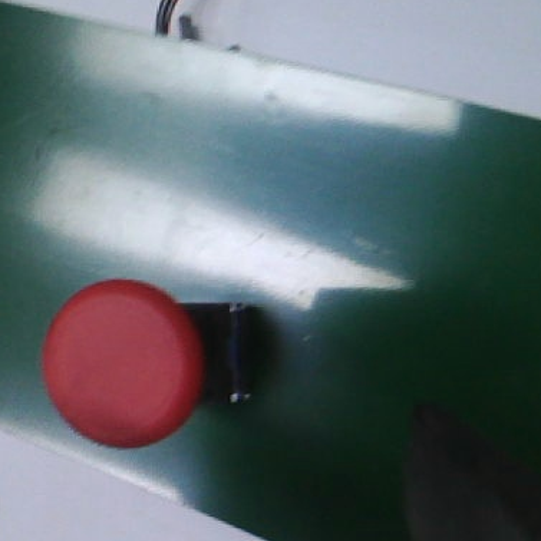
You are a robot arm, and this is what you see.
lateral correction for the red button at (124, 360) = left
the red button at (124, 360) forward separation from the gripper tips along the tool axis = 2.6 cm
